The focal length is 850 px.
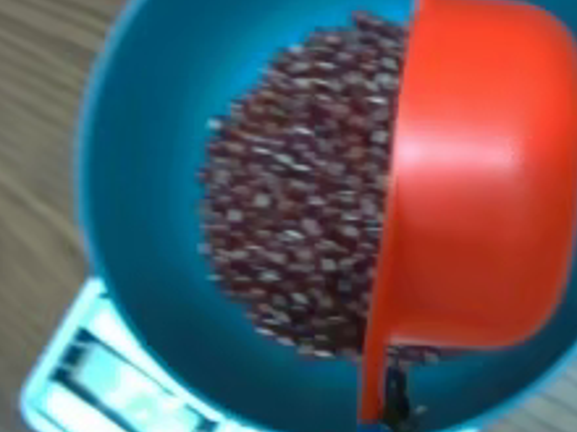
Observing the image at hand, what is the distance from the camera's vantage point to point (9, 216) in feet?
1.24

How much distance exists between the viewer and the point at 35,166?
37.8 cm

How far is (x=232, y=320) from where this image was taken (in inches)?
11.52

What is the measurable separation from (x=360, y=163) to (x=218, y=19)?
0.07m

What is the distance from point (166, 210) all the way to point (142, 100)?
0.04 m

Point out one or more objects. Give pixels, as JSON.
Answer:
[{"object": "orange scoop", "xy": [483, 163]}]

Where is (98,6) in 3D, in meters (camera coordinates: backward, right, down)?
(-0.382, -0.082, -0.092)

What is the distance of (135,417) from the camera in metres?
0.34

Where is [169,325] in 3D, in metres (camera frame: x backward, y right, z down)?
(-0.266, -0.035, 0.033)

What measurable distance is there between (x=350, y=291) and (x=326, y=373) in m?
0.03

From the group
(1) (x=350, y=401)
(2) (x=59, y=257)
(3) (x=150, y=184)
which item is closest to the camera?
(1) (x=350, y=401)

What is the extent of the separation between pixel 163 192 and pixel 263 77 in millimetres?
55

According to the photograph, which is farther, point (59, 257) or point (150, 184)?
point (59, 257)

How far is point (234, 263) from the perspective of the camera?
298mm

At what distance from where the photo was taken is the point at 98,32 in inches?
14.97

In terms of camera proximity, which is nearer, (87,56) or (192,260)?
(192,260)

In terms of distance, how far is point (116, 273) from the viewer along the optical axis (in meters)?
0.26

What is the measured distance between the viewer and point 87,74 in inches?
14.90
